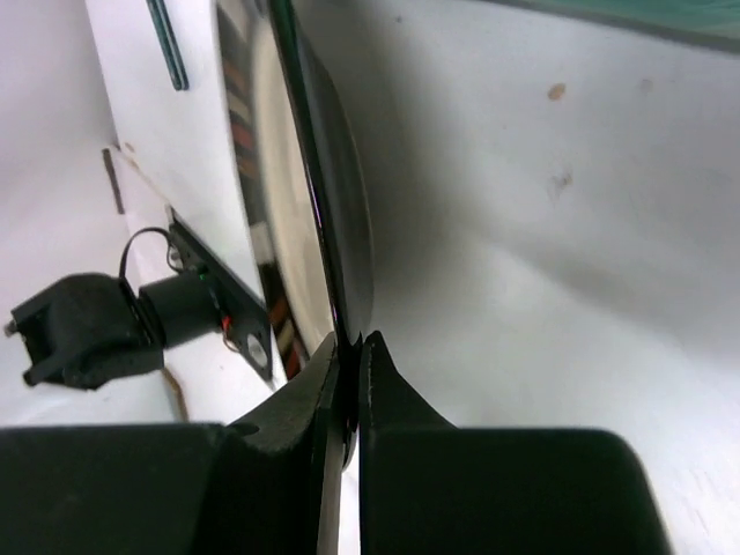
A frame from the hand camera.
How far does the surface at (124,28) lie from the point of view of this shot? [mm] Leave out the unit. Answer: 395
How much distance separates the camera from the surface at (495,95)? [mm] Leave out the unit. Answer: 149
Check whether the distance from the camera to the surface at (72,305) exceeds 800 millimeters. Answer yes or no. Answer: No
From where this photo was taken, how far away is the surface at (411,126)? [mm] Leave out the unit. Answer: 182
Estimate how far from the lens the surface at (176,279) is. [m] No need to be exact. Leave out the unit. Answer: 0.41
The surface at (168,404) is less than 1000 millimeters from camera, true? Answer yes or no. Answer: Yes
